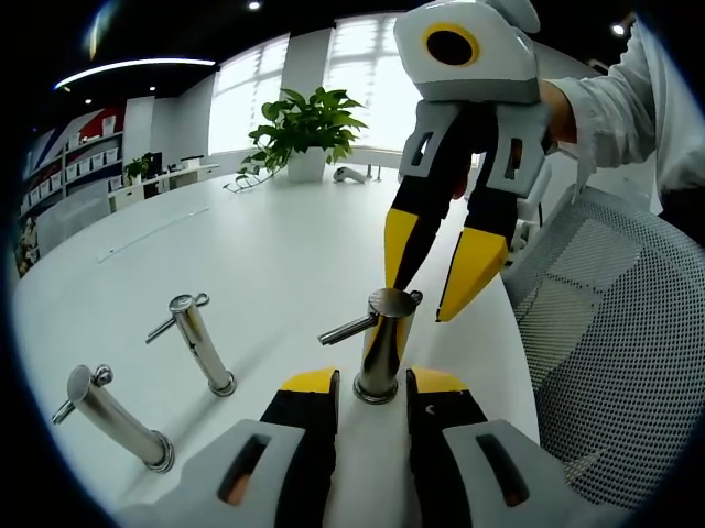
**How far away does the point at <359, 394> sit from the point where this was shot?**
about 11.4 cm

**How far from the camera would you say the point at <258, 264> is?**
about 23.4 cm

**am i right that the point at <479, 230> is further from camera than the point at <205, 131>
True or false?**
false

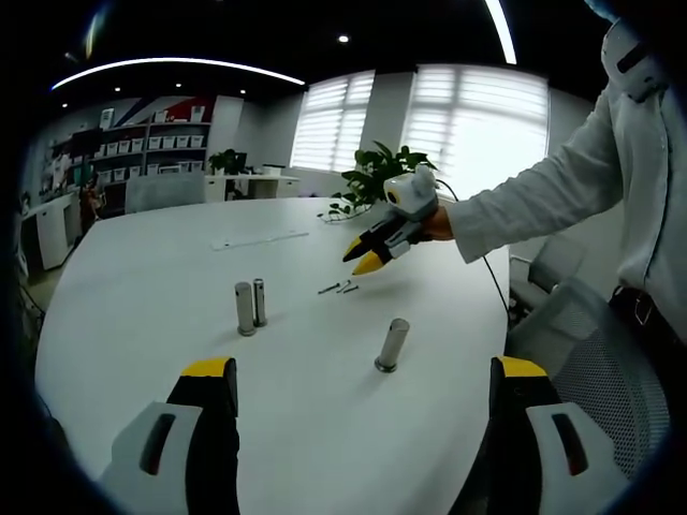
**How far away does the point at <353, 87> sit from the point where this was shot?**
about 286.0 cm

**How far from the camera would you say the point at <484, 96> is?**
about 177.9 cm

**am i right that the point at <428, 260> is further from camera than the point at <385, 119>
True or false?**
false

